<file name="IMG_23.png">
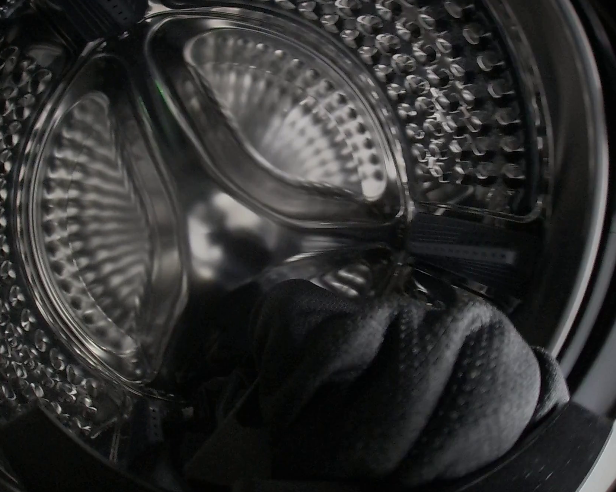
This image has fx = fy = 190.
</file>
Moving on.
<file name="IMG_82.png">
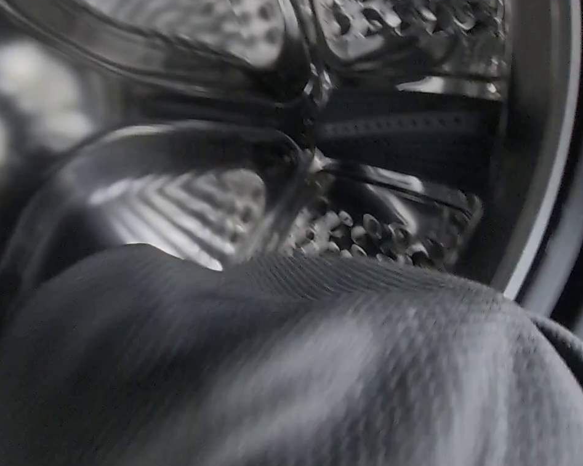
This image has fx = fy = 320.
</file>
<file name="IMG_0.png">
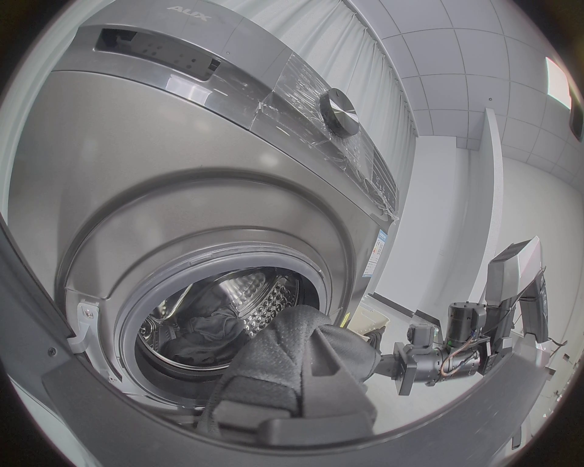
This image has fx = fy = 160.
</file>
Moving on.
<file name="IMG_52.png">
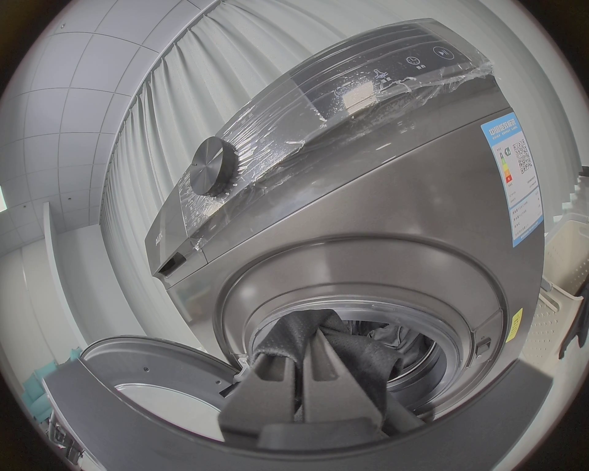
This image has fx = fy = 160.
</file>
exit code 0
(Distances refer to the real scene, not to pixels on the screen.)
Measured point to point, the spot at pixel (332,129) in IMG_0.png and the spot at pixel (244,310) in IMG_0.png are 58.7 cm apart.
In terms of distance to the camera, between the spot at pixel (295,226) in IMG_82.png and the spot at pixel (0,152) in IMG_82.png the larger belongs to the spot at pixel (295,226) in IMG_82.png.
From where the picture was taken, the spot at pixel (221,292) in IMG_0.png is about 47.7 cm away.
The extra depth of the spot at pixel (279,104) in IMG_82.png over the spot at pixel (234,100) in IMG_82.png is 4.1 cm.
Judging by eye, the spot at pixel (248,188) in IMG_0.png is 13.4 cm from the camera.
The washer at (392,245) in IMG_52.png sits 11.6 cm from the camera.
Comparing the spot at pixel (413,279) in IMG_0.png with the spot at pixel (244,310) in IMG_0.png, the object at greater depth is the spot at pixel (413,279) in IMG_0.png.
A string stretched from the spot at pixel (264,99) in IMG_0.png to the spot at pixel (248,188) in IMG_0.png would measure 7.7 cm.
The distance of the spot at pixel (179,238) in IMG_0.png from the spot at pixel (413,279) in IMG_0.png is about 258.1 cm.
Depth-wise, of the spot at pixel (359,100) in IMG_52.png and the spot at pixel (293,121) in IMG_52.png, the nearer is the spot at pixel (359,100) in IMG_52.png.
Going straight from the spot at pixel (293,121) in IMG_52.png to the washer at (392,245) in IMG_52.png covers 12.6 cm.
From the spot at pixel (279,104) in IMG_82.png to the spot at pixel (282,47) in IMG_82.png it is 5.5 cm.
